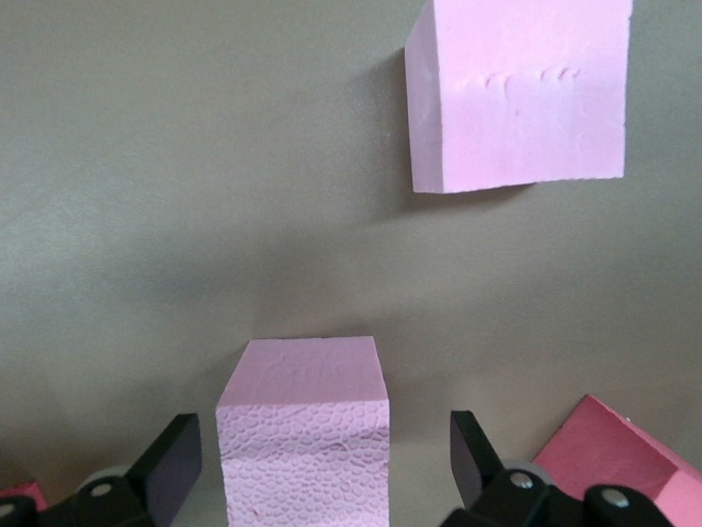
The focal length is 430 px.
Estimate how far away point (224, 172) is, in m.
0.19
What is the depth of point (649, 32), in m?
0.18
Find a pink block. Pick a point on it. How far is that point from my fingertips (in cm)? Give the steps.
Where the fingertips would meet: pixel (325, 419), depth ≈ 16.4 cm
Pink block: pixel (303, 408), depth ≈ 14.4 cm
Forward = object depth - fingertip depth = 14.4 - 16.4 = -2.0 cm
Right of the fingertips ≈ -0.6 cm
Down from the fingertips ≈ -1.1 cm
Distance = √(forward² + right² + down²) = √((-2.0)² + (-0.6)² + (-1.1)²) = 2.4 cm
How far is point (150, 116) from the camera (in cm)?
18.4
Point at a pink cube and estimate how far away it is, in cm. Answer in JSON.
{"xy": [598, 449], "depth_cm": 19.2}
